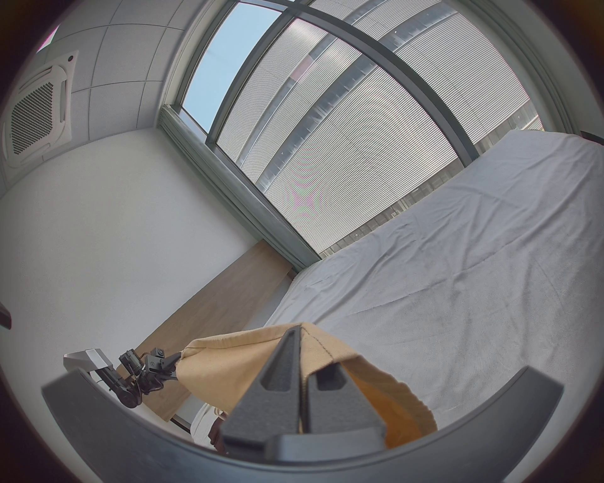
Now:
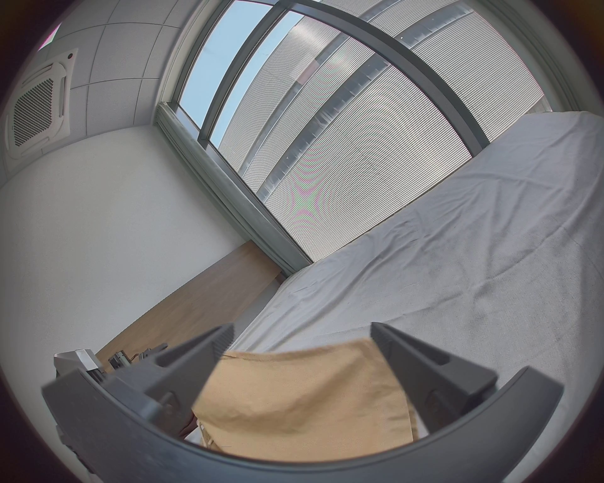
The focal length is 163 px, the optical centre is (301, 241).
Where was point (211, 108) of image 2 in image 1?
[219, 112]
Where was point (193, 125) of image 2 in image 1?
[199, 128]
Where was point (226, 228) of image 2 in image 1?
[238, 229]
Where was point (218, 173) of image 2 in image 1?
[229, 176]
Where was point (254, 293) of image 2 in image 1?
[271, 288]
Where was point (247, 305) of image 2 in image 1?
[265, 299]
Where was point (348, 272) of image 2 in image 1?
[360, 266]
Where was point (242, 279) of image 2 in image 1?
[259, 275]
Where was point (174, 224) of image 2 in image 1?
[189, 226]
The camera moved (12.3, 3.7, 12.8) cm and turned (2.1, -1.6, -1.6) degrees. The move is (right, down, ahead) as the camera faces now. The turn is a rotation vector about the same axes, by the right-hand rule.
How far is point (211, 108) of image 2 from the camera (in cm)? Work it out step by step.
Same point in image 1: (219, 112)
Lens distortion: too large to triangulate
Depth ≈ 110.1 cm
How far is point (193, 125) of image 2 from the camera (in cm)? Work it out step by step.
Same point in image 1: (199, 128)
Lens distortion: too large to triangulate
Depth ≈ 134.8 cm
